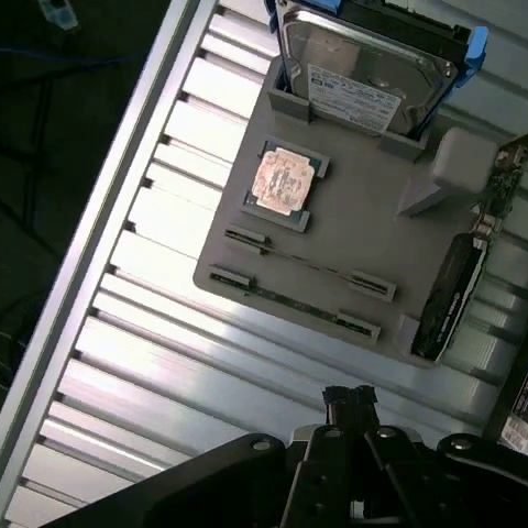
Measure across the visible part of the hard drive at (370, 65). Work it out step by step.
Actual span ≈ 10.5 cm
Opposite edges: (279, 40), (454, 88)
Span in pixels = sqrt((454 - 279)^2 + (88 - 40)^2) = 181 px
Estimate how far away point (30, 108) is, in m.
1.155
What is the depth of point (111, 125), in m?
1.155
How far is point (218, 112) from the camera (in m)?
0.366
